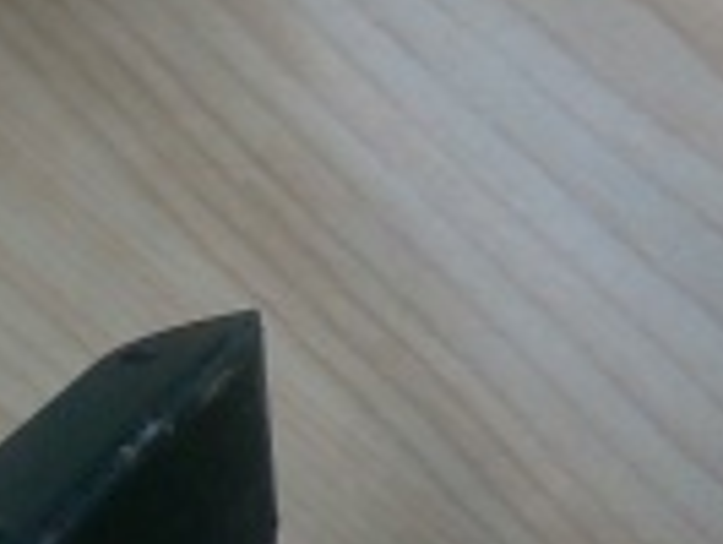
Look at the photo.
what's the gap in depth from the point at (557,519) to the point at (644,106)
Answer in cm. Answer in JSON.

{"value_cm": 2.6}

I want the one farther from the camera, the point at (231,111) or the point at (720,535). Answer in JSON.

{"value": "point at (231,111)"}

How far does the point at (671,258) lie from the point of view of this shot in cm? Answer in JSON.

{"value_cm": 14.5}

Would you say the point at (307,144) lies more than 40 cm from where the camera is? Answer in JSON.

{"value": false}

depth of the point at (339,24)
Answer in cm. Answer in JSON.

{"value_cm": 17.5}

how far between the point at (339,24) and the point at (671,258)
Answer in cm. Answer in JSON.

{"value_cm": 6.1}

What's the length of the vector from the point at (231,111) to the point at (307,144) in cm? Answer in JSON.

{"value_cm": 1.3}

Estimate the distance that separates the point at (557,519) and the point at (720,535). Answer in cm. Answer in JSON.

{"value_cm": 1.9}

